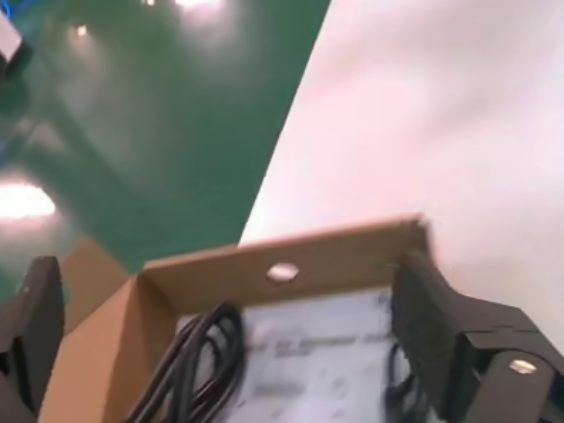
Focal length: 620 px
From the camera's viewpoint, is the point at x=322, y=180 closer in than the point at x=165, y=207?
[A] No
[B] Yes
Answer: [B] Yes
Along the viewing direction, how far away is the point at x=220, y=318?
[A] 0.788 m
[B] 0.380 m
[C] 1.632 m
[D] 0.184 m
Answer: [B] 0.380 m
Let me check the distance from the point at x=100, y=277 to the point at x=322, y=180.
[A] 0.087 m
[B] 0.175 m
Answer: [B] 0.175 m
Is it the point at x=171, y=241 or the point at x=100, y=277 that's farther from the camera?
[A] the point at x=171, y=241
[B] the point at x=100, y=277
Answer: [A] the point at x=171, y=241
Tell which is farther away: the point at x=140, y=342 or the point at x=241, y=141.
[A] the point at x=140, y=342
[B] the point at x=241, y=141
Answer: [B] the point at x=241, y=141
how far between the point at x=241, y=141 and the point at x=220, y=318
[A] 1.485 m
[B] 4.949 m
[C] 2.711 m
[D] 0.813 m
Answer: [A] 1.485 m
Determine the distance from the point at x=165, y=207 to the point at x=140, y=342.
[A] 2.742 m
[B] 1.399 m
Answer: [B] 1.399 m
